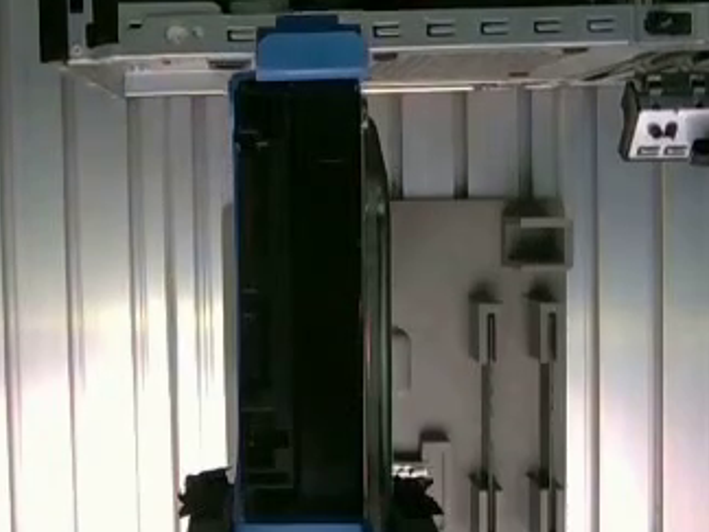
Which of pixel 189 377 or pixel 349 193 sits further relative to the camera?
pixel 189 377

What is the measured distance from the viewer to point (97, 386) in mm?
527

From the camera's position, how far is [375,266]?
0.135 meters

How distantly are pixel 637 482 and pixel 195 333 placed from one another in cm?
29.0

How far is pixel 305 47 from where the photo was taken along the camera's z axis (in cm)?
12.9

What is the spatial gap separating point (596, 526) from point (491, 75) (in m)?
0.298

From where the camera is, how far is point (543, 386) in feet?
1.778

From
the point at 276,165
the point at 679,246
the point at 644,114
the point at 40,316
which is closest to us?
the point at 276,165

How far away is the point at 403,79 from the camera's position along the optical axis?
0.453m

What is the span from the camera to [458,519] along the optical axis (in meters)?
0.548

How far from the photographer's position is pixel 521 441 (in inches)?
21.62

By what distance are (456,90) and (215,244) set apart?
0.569 feet

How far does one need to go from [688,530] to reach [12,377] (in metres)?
0.432

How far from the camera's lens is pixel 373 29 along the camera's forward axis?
351 millimetres

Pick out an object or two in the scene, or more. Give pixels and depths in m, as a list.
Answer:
- disk (303,274): 0.131 m

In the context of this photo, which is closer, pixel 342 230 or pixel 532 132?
pixel 342 230

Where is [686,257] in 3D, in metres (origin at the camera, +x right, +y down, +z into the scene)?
(0.202, -0.006, 0.556)

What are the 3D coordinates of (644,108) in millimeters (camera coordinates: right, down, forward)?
(131, -72, 405)
